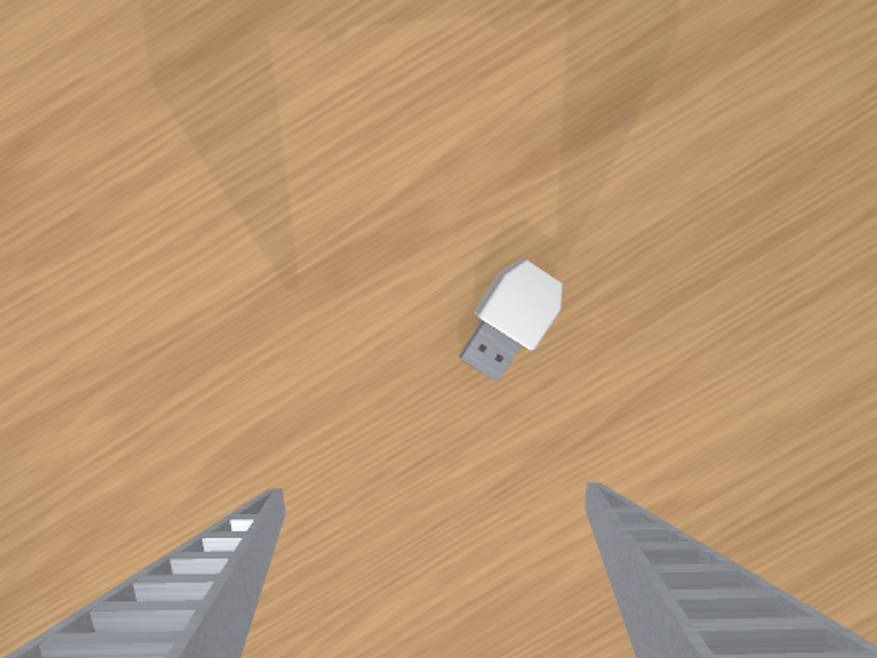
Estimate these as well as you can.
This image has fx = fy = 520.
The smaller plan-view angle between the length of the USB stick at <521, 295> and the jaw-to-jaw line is 57°.
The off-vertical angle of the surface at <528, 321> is 90°.
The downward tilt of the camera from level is 79°.
